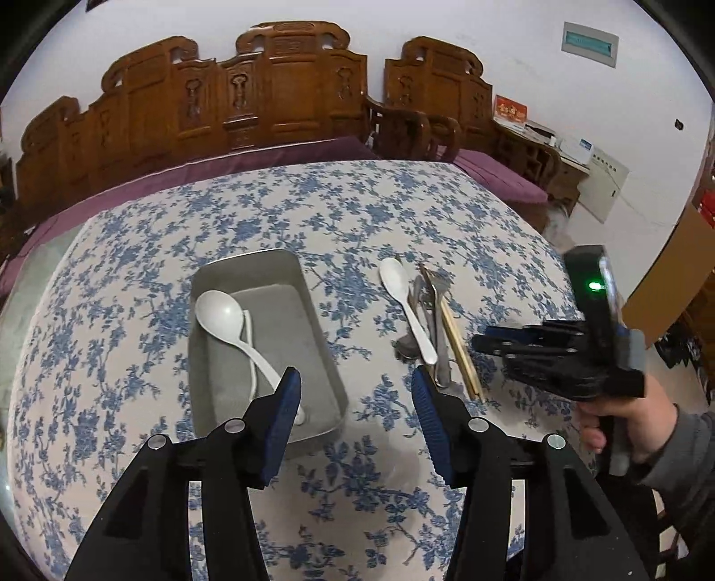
Find the depth of pixel (270, 284). (Unit: cm)

~32.6 cm

Of pixel (188, 188) and pixel (150, 309), which is a longer way from the camera?

pixel (188, 188)

Find the depth of pixel (304, 265). (Unit: cm)

~36.0 cm

Tell me the distance between the camera and pixel (198, 200). (Unit: cm)

~47.3 cm

